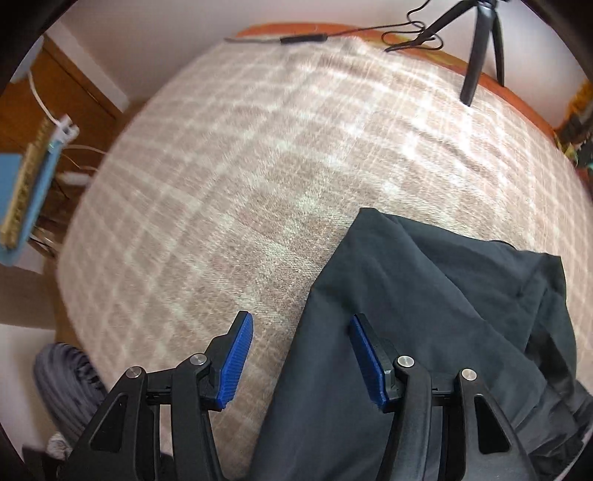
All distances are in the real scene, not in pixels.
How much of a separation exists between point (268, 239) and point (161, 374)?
0.12m

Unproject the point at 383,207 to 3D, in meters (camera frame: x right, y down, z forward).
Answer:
(0.059, -0.034, 0.150)

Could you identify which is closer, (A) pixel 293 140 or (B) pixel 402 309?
(B) pixel 402 309

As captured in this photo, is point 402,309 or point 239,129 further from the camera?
point 239,129

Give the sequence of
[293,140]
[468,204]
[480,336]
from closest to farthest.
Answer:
[480,336]
[468,204]
[293,140]

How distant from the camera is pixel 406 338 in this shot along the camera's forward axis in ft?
0.41

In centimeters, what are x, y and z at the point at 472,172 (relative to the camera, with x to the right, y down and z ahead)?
(14.8, -7.1, 14.4)

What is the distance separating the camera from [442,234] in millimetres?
135

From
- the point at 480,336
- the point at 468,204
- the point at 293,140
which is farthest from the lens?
the point at 293,140

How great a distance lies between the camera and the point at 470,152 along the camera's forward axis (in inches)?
5.75

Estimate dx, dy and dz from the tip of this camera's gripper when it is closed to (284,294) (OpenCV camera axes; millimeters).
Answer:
(-11, -10, 25)

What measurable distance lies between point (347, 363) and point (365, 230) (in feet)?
0.28

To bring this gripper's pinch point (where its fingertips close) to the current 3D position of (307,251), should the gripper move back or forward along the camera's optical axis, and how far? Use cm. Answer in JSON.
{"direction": "forward", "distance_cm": 2.7}

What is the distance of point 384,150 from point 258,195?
10.7 cm

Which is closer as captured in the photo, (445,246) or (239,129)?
(445,246)

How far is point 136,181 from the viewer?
0.21 m

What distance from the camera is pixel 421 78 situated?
165mm

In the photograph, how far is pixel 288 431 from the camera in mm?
116

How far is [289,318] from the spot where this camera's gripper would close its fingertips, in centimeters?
2.4

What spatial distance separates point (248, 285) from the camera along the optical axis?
0.523ft

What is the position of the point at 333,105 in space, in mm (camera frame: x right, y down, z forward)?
(32, -139, 177)

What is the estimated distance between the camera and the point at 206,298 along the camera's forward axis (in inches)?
6.39

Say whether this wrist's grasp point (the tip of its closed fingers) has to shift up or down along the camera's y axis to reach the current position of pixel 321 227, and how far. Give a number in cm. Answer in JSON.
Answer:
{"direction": "up", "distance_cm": 5.6}

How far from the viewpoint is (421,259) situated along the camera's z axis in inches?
5.27

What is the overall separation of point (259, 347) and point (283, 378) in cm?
2.9

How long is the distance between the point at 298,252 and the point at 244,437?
0.15m

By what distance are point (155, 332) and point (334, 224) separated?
17.8 cm
